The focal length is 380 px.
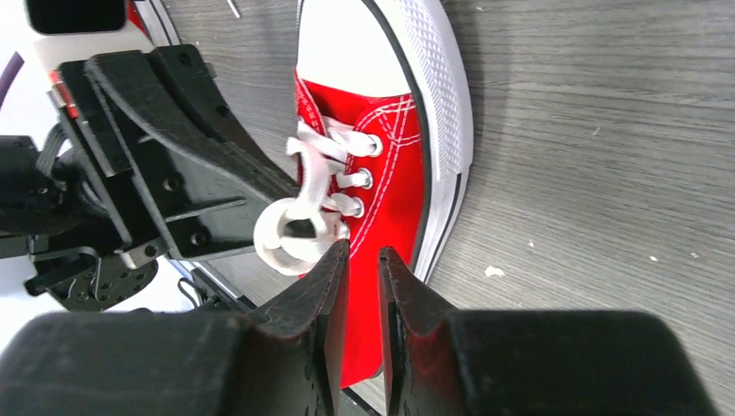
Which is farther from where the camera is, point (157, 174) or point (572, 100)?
point (157, 174)

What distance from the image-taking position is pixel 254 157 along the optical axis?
170 mm

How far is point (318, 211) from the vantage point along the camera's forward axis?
0.512ft

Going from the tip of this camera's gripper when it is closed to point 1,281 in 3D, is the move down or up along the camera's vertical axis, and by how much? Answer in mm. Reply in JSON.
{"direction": "down", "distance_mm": 28}

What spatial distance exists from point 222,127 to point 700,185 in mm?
188

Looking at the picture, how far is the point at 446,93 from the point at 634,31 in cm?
6.2

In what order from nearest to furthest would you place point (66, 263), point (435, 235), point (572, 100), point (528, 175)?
point (572, 100)
point (528, 175)
point (435, 235)
point (66, 263)

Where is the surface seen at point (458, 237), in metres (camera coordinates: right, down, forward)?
(0.046, 0.015, 0.197)

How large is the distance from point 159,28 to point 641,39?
368 mm

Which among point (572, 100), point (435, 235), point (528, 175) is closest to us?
point (572, 100)

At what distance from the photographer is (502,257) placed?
18.2 cm

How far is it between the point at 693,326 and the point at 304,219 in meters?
0.15

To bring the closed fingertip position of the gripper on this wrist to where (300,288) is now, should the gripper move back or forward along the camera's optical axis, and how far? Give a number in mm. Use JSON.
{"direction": "back", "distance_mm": 54}

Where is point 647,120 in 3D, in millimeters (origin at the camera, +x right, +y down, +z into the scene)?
(93, -30, 124)

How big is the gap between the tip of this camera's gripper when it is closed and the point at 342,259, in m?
0.03

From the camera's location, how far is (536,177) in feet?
0.51

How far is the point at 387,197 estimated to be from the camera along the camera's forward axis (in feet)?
0.54

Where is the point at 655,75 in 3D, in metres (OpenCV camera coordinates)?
(0.091, -0.043, 0.118)

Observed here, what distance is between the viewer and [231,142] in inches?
6.79

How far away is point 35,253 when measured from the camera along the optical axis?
227mm

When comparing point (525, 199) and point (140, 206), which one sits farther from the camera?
point (140, 206)

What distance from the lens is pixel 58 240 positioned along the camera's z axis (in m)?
0.24

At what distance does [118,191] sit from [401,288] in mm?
157

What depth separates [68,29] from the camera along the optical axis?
16.9cm

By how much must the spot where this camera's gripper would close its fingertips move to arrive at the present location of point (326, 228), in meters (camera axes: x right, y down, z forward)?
(-0.016, -0.009, 0.013)

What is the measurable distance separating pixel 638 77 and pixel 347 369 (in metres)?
0.21

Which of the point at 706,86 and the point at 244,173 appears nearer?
the point at 706,86
